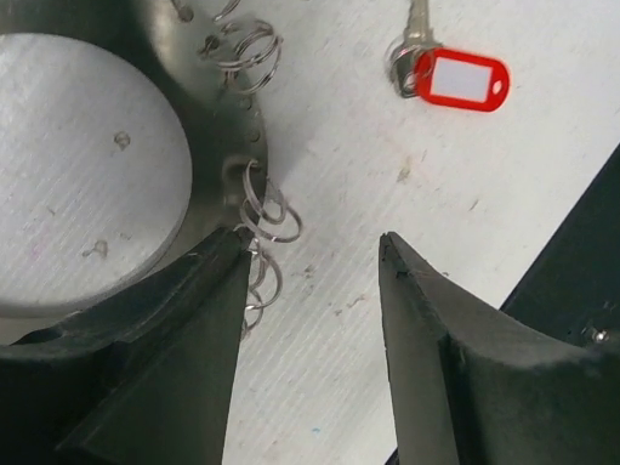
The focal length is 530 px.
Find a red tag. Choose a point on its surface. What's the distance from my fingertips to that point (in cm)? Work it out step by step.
Where the fingertips would meet: at (308, 239), depth ≈ 14.9 cm
Red tag: at (460, 77), depth ≈ 21.0 cm
Forward = object depth - fingertip depth = 21.0 - 14.9 = 6.1 cm
Right of the fingertips ≈ 5.8 cm
Down from the fingertips ≈ -5.8 cm
Straight-line distance = √(forward² + right² + down²) = √(6.1² + 5.8² + (-5.8)²) = 10.2 cm
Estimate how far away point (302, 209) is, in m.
0.200
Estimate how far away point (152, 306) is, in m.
0.088
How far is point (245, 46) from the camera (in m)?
0.173
